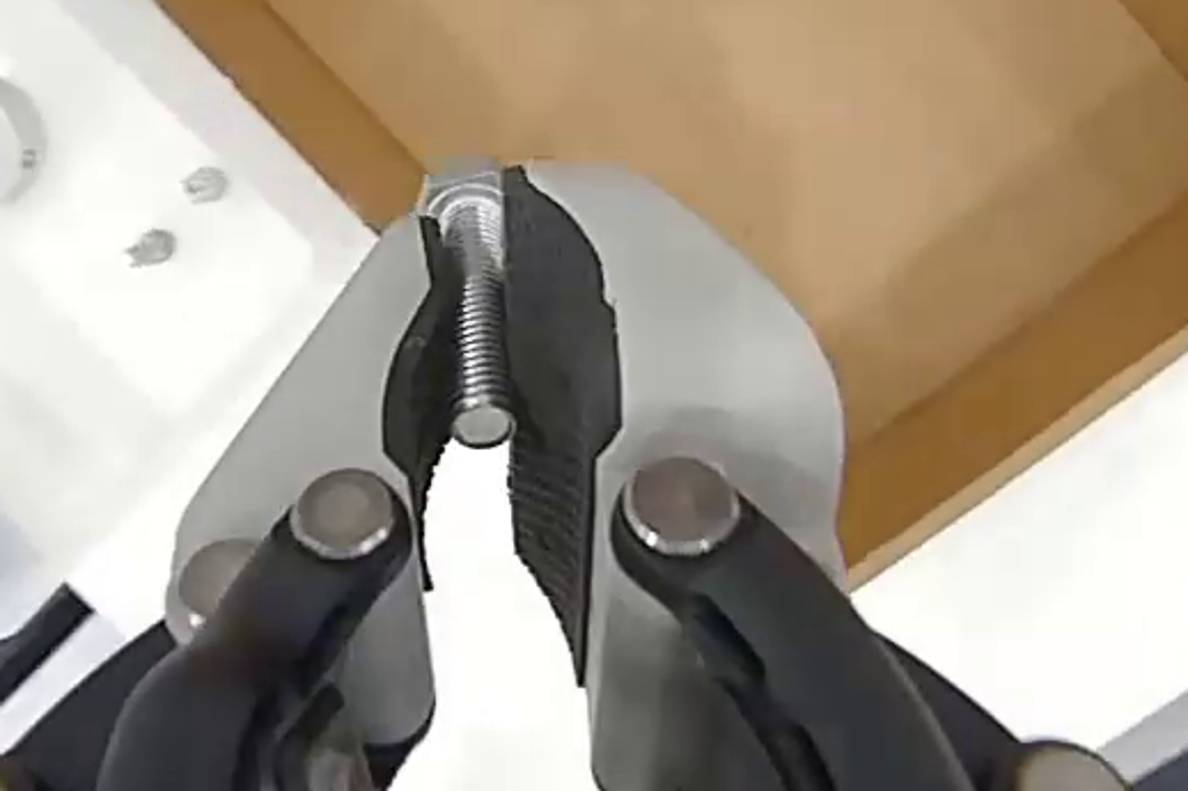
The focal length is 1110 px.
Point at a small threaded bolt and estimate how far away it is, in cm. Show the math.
Pixel: (471, 212)
Opposite edges: (462, 180), (490, 445)
Size in the image = √((490 − 462)² + (445 − 180)²) = 266 px
Physical size ≈ 3.0 cm
Distance from the camera = focal length × physical size / size in the image = 1110 × 3.0 / 266 = 12.5 cm
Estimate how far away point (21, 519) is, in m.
0.452
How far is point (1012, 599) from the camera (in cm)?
38.3
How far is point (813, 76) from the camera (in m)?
0.356
